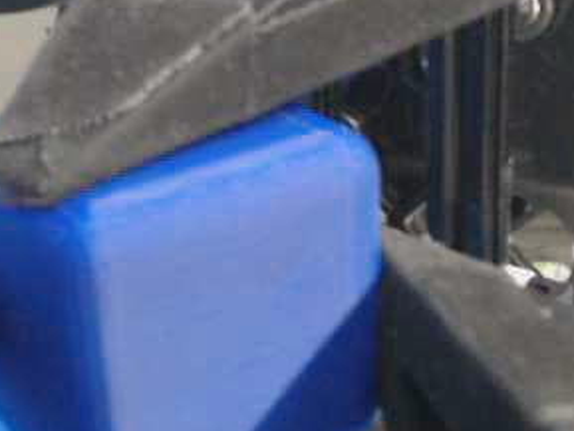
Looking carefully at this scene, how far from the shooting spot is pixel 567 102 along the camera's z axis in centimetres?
23.1

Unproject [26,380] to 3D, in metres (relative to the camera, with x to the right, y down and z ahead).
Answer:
(-0.029, 0.018, 0.142)

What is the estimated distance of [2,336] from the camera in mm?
145

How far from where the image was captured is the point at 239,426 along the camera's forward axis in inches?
5.48

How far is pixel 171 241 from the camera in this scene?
0.421 ft

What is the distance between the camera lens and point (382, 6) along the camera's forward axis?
5.78 inches

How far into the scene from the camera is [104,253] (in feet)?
0.407

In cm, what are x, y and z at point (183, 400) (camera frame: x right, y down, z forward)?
(-1.1, 1.9, 13.4)

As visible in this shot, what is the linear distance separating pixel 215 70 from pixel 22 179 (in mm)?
23

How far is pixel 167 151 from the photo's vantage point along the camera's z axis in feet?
0.449

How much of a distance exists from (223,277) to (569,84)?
116 mm

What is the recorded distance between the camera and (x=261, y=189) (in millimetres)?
133

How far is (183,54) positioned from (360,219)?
0.102 feet

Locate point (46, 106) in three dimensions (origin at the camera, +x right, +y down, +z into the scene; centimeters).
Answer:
(-2.2, -1.0, 11.5)

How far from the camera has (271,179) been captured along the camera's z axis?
0.134 metres

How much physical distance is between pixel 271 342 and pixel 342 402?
1.4 cm
